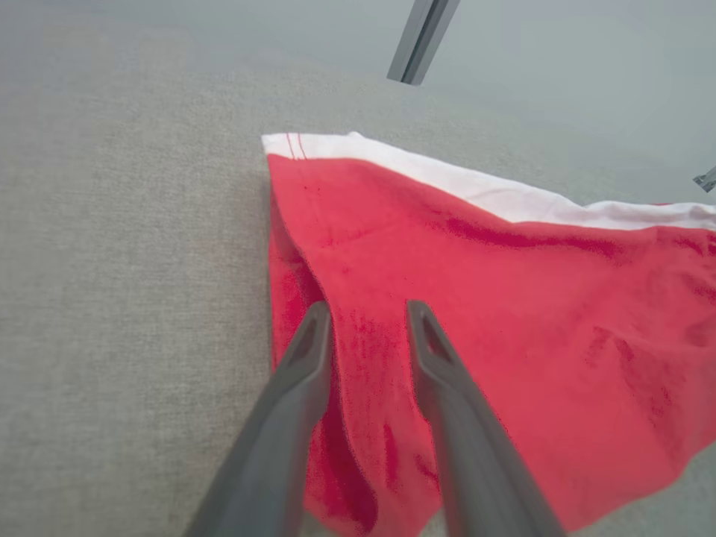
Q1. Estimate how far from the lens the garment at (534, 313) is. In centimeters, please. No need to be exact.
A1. 18 centimeters

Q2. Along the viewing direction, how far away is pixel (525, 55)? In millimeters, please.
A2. 644 millimeters

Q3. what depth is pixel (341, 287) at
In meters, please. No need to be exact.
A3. 0.15 meters

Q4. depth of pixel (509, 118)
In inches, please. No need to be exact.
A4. 15 inches

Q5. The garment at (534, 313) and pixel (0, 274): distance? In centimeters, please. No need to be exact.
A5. 22 centimeters

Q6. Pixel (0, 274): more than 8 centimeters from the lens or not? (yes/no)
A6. yes

